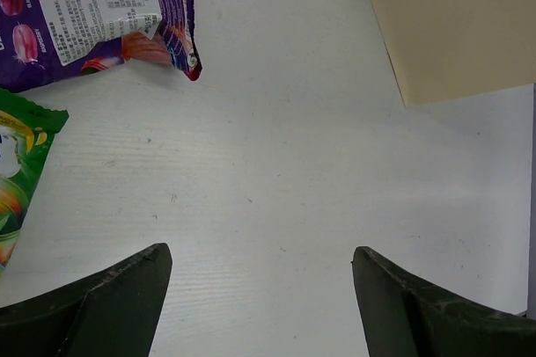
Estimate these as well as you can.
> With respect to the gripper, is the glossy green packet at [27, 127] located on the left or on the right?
Left
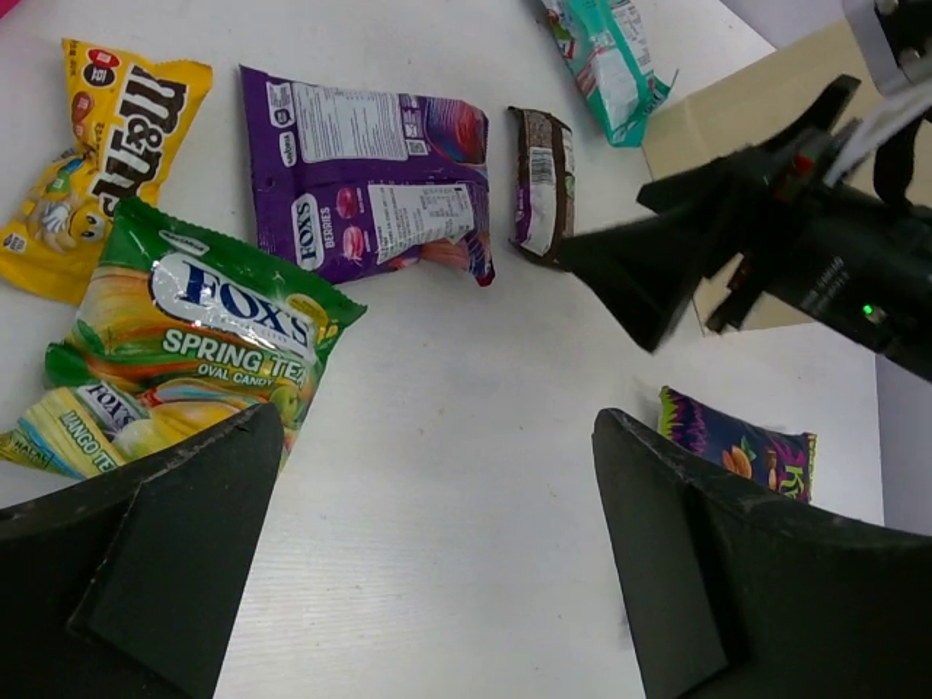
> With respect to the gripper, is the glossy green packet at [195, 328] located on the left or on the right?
Left
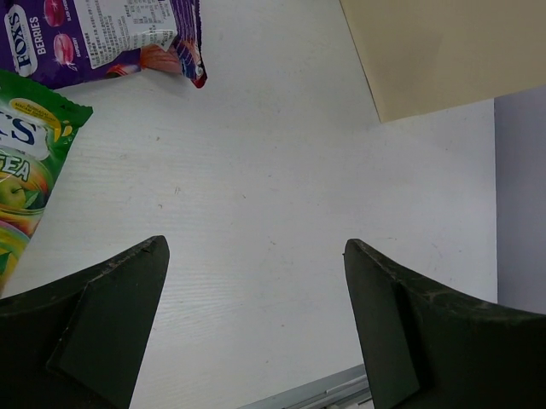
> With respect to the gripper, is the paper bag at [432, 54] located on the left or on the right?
Right
